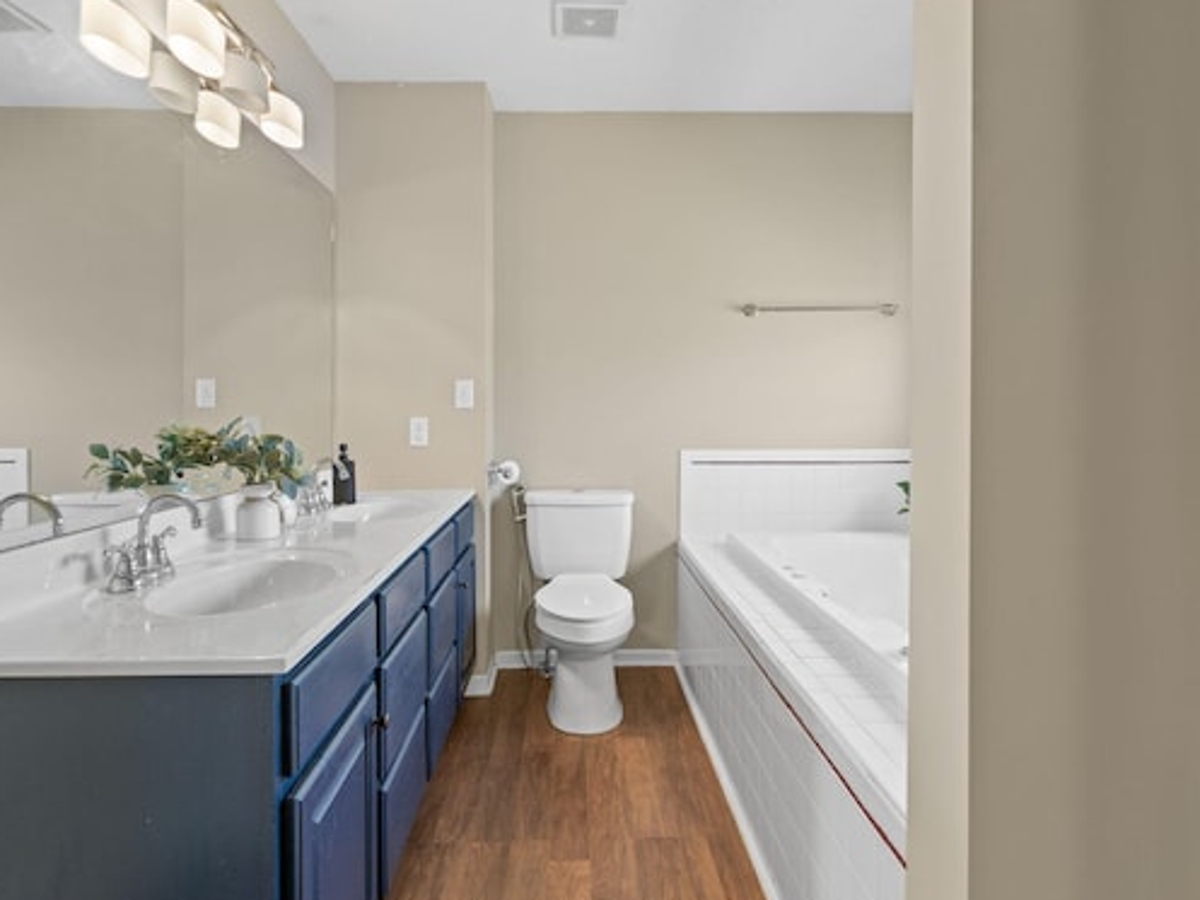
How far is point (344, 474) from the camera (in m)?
2.21
